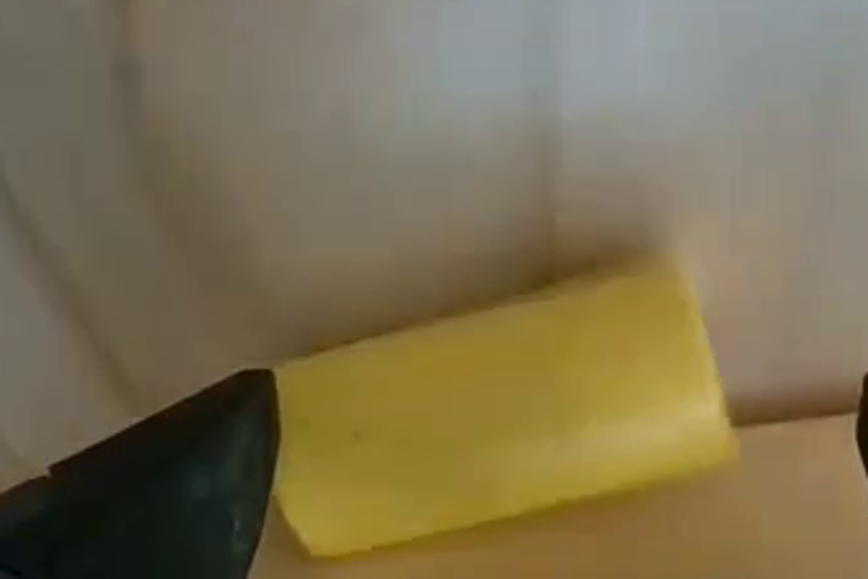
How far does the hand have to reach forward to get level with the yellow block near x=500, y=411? Still 0.6 centimeters.
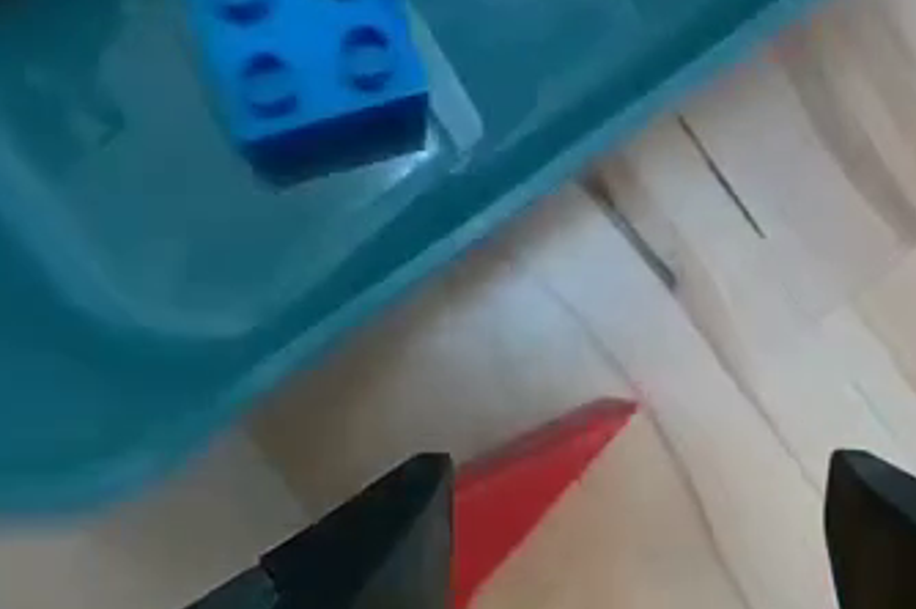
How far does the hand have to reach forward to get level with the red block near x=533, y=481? Still 2.3 centimeters.
